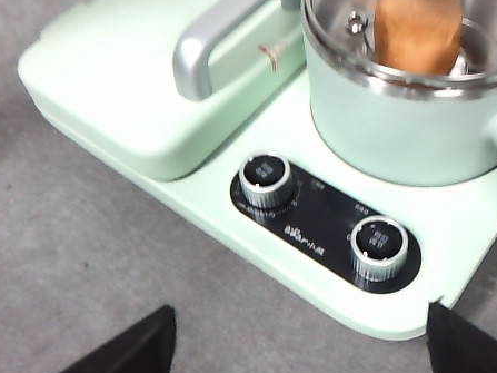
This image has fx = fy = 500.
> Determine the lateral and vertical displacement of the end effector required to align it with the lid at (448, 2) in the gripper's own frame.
Right: 8.5 centimetres / up: 7.3 centimetres
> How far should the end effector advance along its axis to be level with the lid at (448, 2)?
20.9 centimetres
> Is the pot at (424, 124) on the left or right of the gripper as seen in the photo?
Right
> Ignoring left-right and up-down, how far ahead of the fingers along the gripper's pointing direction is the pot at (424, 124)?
16.9 centimetres
